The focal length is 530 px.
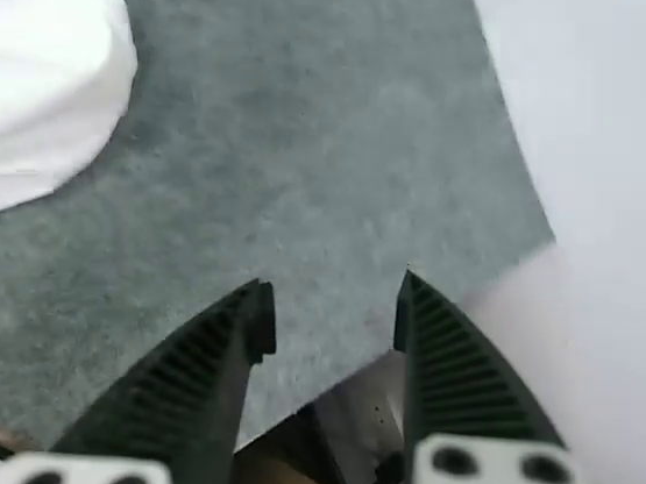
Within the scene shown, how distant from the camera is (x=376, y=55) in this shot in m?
0.380

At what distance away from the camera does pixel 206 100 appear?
318 mm

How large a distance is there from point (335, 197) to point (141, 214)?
0.129 m

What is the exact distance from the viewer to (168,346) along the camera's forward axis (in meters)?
0.107

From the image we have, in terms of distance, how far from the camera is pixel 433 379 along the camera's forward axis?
0.313 feet

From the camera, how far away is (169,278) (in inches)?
11.93

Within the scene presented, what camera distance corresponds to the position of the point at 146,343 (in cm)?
29.6

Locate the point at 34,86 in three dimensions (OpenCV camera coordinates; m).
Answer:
(-0.129, -0.069, 0.231)

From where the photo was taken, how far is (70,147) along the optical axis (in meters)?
0.262

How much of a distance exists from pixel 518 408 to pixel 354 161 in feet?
0.956

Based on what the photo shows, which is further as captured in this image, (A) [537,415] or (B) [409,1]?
(B) [409,1]

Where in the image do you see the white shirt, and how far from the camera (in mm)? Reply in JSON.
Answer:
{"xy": [22, 89], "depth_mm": 229}

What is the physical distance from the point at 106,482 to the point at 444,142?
0.371 metres

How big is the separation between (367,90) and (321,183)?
0.079 metres

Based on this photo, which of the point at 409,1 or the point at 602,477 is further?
the point at 602,477

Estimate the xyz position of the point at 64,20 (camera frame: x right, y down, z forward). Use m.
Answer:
(-0.119, -0.102, 0.238)

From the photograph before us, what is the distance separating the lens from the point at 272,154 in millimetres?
338
